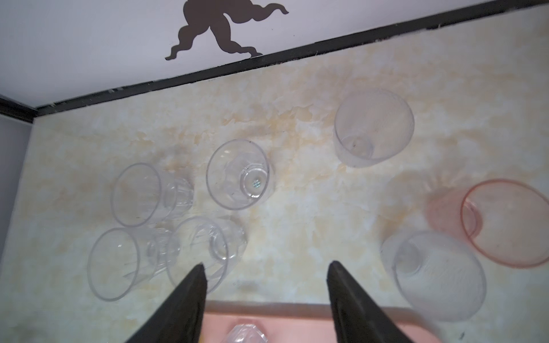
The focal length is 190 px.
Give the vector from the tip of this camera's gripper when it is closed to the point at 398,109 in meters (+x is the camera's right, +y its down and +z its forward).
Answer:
(0.142, -0.104, 0.110)

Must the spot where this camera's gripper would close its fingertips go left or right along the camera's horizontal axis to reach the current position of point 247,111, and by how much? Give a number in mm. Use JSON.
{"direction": "left", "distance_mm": 35}

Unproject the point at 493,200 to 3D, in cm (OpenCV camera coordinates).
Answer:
(28.8, 4.4, 24.4)

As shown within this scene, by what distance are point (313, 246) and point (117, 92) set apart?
535 millimetres

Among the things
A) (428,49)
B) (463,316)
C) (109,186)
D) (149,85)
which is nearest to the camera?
(463,316)

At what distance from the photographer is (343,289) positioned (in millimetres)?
76

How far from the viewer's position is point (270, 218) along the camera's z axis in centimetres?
30.4

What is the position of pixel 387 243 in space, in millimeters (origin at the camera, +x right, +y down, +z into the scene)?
(152, 95, 242)

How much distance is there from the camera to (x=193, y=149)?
1.199 ft

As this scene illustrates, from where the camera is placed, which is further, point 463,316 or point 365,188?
point 365,188

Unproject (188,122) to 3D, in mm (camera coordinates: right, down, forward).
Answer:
(-155, -75, 380)

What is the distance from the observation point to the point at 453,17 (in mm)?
314

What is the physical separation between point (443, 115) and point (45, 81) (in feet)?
2.58

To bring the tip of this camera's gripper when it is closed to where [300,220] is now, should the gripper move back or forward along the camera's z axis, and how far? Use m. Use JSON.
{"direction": "forward", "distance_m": 0.199}

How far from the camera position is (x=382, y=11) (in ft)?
1.06

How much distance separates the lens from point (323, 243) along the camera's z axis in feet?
0.92

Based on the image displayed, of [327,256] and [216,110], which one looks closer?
[327,256]

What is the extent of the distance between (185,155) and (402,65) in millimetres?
398

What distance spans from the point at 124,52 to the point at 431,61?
0.55 metres

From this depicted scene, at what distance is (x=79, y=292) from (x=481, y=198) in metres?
0.66

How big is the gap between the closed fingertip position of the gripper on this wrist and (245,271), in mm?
231

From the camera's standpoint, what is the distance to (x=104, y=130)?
42.7 cm

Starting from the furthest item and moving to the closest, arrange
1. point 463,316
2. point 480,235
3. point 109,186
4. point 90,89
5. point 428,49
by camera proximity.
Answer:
point 90,89, point 109,186, point 428,49, point 480,235, point 463,316

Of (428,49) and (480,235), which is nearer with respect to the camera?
(480,235)

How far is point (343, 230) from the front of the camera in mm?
276

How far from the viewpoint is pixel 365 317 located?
6.1cm

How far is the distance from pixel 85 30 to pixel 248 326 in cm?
53.1
